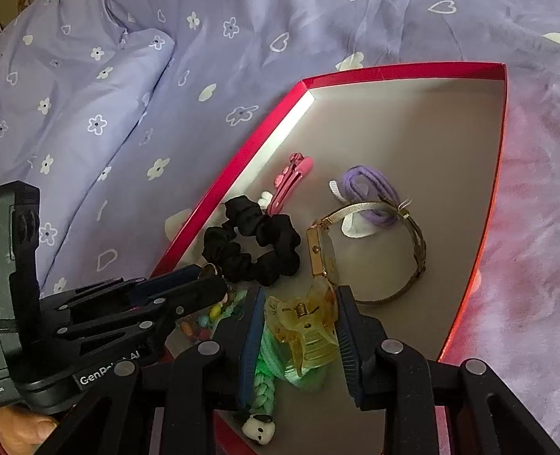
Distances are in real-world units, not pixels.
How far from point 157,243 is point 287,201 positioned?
147mm

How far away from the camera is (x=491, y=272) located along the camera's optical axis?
0.11 metres

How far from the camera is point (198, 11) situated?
44.8 cm

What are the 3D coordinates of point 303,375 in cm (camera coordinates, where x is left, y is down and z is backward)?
(-1.0, 6.9, -12.0)

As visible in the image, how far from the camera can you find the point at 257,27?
396 mm

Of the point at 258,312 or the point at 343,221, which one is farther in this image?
the point at 343,221

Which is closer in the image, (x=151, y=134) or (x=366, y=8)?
(x=366, y=8)

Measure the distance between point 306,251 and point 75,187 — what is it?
0.53 m

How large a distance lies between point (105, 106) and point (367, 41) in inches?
20.59

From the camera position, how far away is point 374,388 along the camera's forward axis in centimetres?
6.6

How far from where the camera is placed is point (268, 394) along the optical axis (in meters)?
0.13

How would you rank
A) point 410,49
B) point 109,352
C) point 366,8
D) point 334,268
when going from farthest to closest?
point 366,8, point 410,49, point 334,268, point 109,352

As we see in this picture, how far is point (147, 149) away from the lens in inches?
17.13

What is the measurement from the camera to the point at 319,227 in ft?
0.51

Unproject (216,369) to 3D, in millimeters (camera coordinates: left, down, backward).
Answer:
(19, 42, -75)

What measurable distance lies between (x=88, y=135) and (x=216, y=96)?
31.2cm

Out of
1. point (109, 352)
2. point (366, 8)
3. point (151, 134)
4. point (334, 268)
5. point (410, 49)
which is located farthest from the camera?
point (151, 134)

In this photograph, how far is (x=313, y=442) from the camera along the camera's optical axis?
10.6 cm

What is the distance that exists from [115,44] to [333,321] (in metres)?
0.91

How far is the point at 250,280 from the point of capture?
0.607 feet

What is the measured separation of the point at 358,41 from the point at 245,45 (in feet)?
0.71

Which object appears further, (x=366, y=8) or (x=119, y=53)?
(x=119, y=53)

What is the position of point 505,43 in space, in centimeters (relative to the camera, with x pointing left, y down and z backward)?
(-20.6, -17.1, -15.9)
